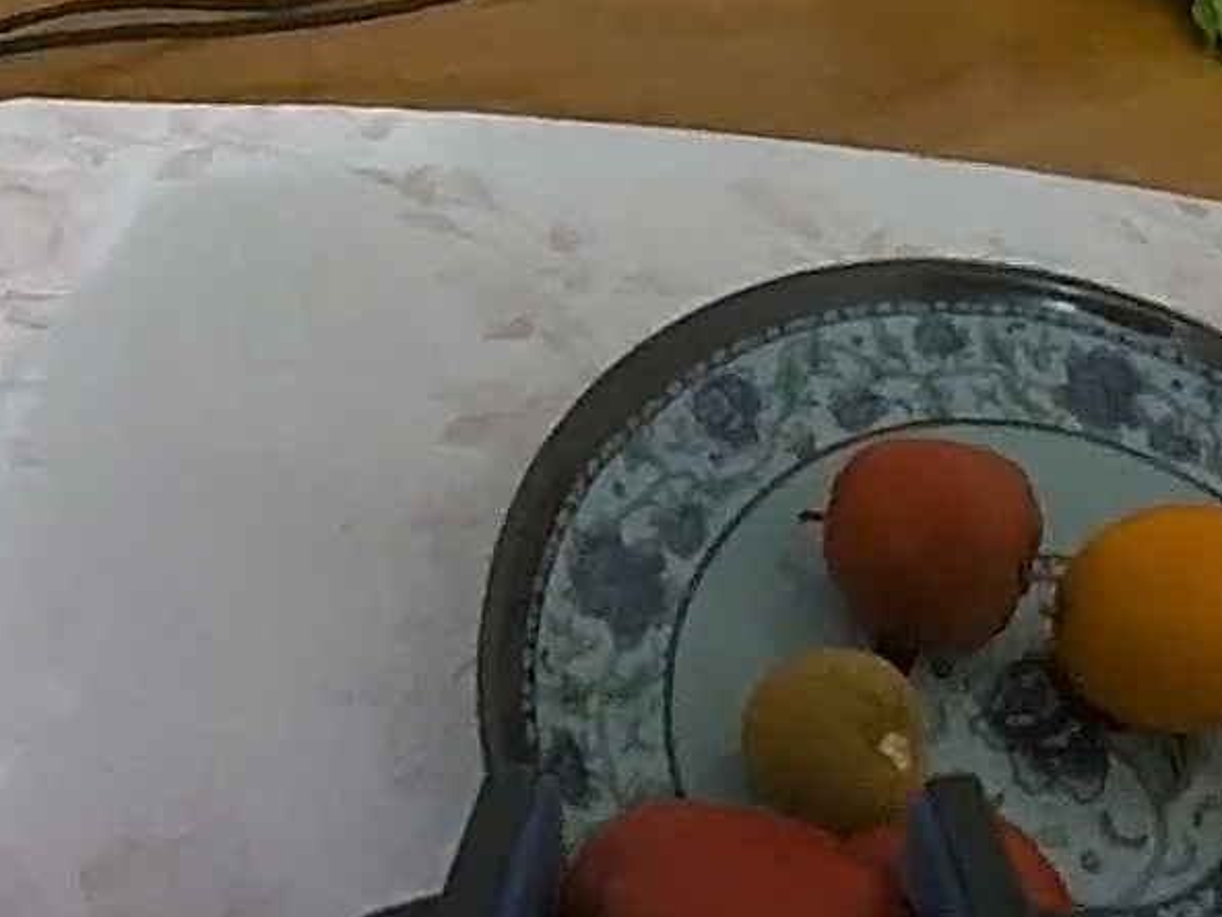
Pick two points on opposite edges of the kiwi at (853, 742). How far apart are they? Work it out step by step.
Actual span ≈ 2.3 cm
Edge pixels: (740, 742), (925, 742)
Span in pixels = 925 - 740 = 185 px
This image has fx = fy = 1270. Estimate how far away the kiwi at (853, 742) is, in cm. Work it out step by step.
Distance from the camera = focal length × actual span / span in pixels = 1270 × 2.3 / 185 = 15.8 cm
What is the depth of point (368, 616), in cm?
17.8
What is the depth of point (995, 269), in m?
0.23
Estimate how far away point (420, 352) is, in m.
0.22
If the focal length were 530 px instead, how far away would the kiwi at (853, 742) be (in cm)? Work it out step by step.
Distance from the camera = focal length × actual span / span in pixels = 530 × 2.3 / 185 = 6.6 cm
